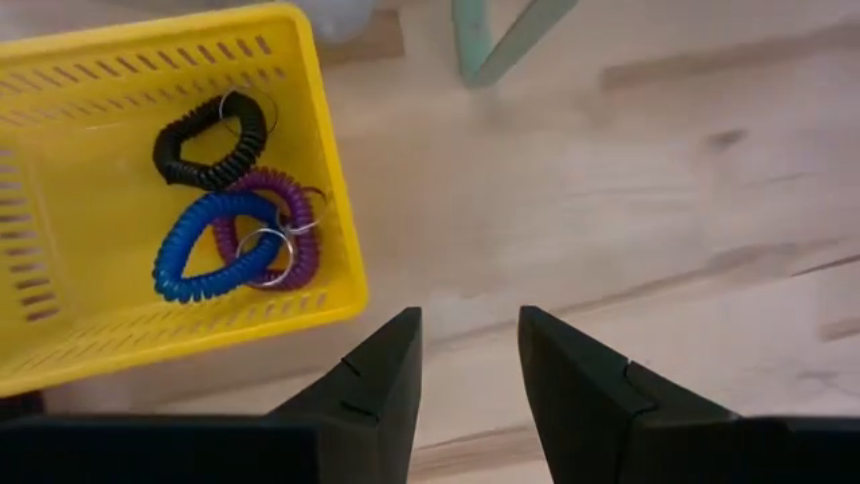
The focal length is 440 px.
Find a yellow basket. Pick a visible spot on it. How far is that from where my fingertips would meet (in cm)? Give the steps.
Where the fingertips would meet: at (474, 322), depth: about 11.0 cm
Yellow basket: at (97, 85), depth: about 17.0 cm
Forward = object depth - fingertip depth = 17.0 - 11.0 = 6.0 cm
Right of the fingertips: about -14.3 cm
Down from the fingertips: about -8.3 cm
Total distance = sqrt(forward^2 + right^2 + down^2) = sqrt(6.0^2 + (-14.3)^2 + (-8.3)^2) = 17.6 cm
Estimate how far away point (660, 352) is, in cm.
24.6
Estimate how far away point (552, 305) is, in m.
0.236
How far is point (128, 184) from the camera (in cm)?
20.3
